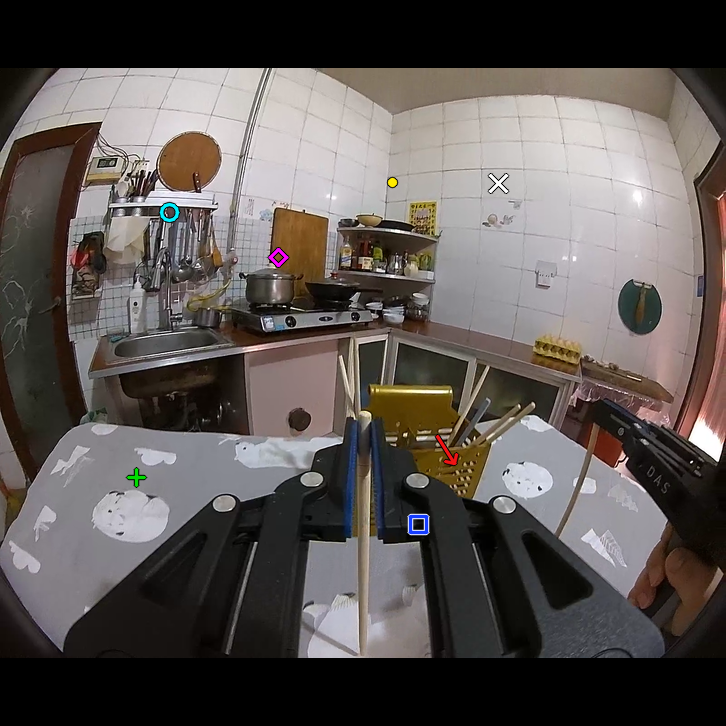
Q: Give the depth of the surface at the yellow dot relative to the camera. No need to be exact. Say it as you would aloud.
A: Two thousand ninety millimetres
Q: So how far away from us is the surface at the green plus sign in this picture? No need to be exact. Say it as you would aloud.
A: Two hundred seventy-eight millimetres
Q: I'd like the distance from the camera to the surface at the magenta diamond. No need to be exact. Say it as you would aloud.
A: One thousand five hundred eighty-four millimetres
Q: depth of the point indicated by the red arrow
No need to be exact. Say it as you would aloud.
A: Two hundred seventy-one millimetres
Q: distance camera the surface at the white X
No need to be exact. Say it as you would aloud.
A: One thousand five hundred twenty-eight millimetres
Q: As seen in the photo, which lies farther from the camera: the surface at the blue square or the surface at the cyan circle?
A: The surface at the cyan circle
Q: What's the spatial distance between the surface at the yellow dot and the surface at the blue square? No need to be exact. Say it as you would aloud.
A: Two thousand five hundred sixty-nine millimetres
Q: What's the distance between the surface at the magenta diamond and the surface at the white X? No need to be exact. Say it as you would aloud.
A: One thousand five hundred ninety-two millimetres
